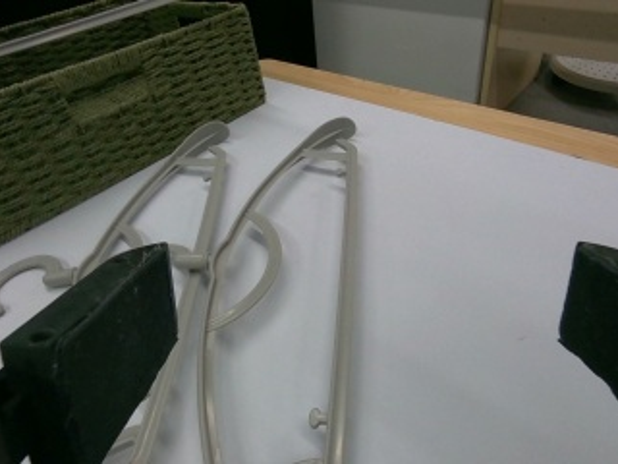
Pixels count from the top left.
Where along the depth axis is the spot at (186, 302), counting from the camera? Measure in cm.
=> About 30 centimeters from the camera.
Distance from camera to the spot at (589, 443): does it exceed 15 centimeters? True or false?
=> True
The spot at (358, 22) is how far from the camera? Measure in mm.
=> That's 1570 millimeters.
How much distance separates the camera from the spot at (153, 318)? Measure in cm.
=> It's roughly 8 centimeters from the lens.
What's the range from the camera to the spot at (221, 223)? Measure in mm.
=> Its depth is about 383 millimeters.
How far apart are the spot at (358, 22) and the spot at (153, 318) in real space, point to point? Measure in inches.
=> 67 inches
